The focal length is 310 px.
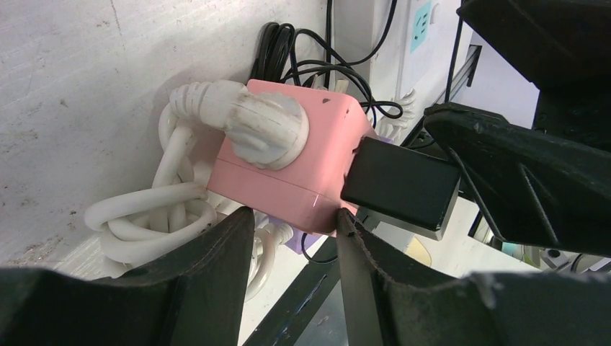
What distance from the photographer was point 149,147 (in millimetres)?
141

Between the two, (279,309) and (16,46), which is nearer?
(16,46)

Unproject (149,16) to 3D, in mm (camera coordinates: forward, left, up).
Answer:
(119, 60, 62)

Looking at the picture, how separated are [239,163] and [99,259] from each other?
80mm

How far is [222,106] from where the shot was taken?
11.4 cm

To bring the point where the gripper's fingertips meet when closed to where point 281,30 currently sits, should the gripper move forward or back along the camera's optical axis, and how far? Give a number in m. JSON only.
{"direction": "forward", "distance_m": 0.021}

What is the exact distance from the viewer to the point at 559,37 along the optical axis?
138 mm

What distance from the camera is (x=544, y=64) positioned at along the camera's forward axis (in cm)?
15.3

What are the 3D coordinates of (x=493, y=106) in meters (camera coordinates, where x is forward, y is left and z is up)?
(0.692, -0.424, 0.158)

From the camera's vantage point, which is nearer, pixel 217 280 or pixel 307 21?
pixel 217 280

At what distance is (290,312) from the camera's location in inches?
14.34

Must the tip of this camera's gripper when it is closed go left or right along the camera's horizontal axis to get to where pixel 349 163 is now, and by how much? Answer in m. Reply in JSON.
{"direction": "right", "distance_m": 0.025}

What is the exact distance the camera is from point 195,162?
162 millimetres

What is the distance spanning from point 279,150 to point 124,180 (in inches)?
2.86

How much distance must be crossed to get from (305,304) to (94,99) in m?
0.340

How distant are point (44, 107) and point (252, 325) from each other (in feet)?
0.853

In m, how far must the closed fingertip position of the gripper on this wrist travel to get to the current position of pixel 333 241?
0.254

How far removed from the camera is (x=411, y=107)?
0.330 metres

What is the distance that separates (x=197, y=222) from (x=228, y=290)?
1.44 inches

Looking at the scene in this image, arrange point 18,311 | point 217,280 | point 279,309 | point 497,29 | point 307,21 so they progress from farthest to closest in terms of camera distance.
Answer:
point 279,309
point 307,21
point 497,29
point 217,280
point 18,311

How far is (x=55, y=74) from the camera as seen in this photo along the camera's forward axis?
0.338 feet

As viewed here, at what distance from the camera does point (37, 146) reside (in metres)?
0.107

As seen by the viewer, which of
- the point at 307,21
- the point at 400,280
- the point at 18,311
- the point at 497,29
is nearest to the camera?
the point at 18,311

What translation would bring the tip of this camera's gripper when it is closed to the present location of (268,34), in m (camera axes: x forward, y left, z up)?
(0.016, 0.014, 0.093)

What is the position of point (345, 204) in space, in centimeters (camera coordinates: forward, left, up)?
(14.8, -2.0, -1.3)

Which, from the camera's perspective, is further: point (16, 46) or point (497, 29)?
point (497, 29)
